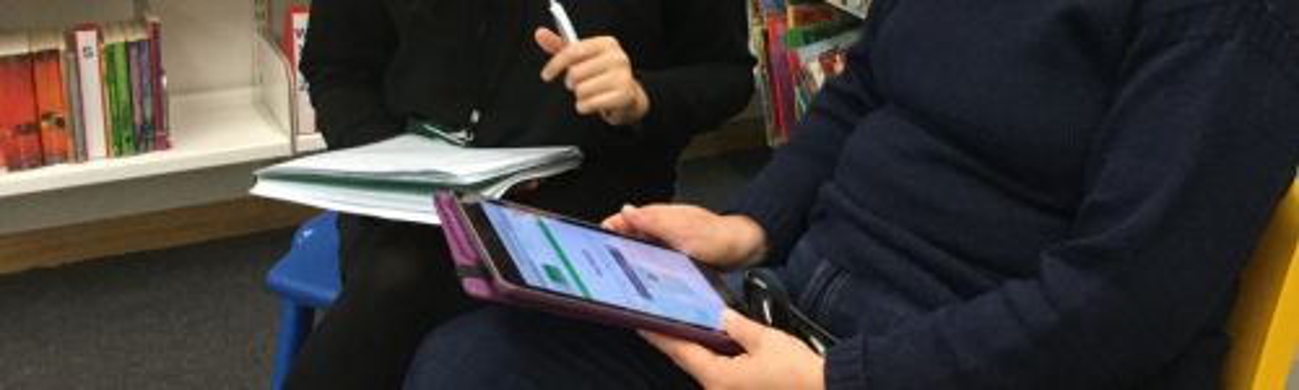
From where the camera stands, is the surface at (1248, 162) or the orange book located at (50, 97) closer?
The surface at (1248, 162)
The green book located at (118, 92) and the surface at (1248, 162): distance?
Approx. 1.91m
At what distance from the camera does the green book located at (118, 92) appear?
Approx. 2.97m
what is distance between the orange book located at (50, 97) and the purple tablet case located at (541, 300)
Approx. 1.55m
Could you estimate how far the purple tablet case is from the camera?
Approx. 1.59m
